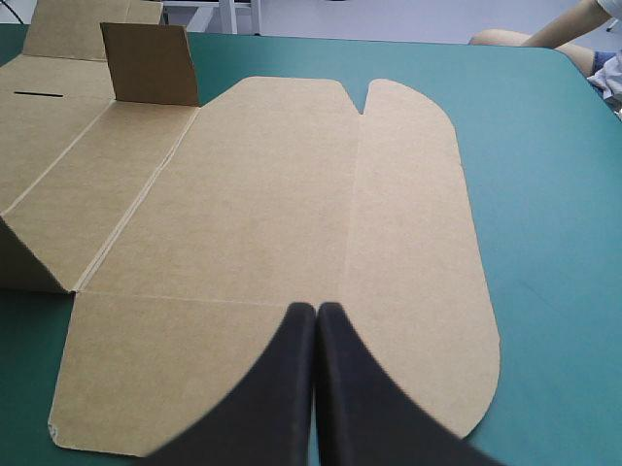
Q1. How far is the spot at 22,338 away from the lid @ 293,215, in metres? Round it. Reply in plain English.
A1. Close to 0.21 m.

Q2. Where along the depth axis is the spot at 570,410, counting from the camera, in metres? Round it. Reply in plain English.
A2. Its depth is about 0.28 m.

Q3. Work out how far the lid @ 293,215 is from the camera's viewpoint. (Unit: metres) Round it. Reply in plain English.
A3. About 0.41 m from the camera.

Q4. For this image, determine the depth of the spot at 22,338. (Unit: metres) Round it. Reply in plain English.
A4. Maybe 0.30 m.

Q5. whats closer to the camera the spot at 283,383 or the spot at 453,401
Reply in plain English.
A5. Closer: the spot at 283,383

